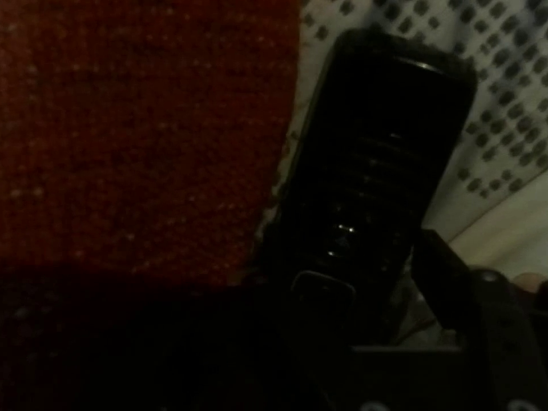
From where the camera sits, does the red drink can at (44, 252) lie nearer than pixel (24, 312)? No red drink can in view, so I can't say.
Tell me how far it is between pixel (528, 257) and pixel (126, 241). Roughly 147 mm.
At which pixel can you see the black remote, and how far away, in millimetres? (384, 125), 146 mm
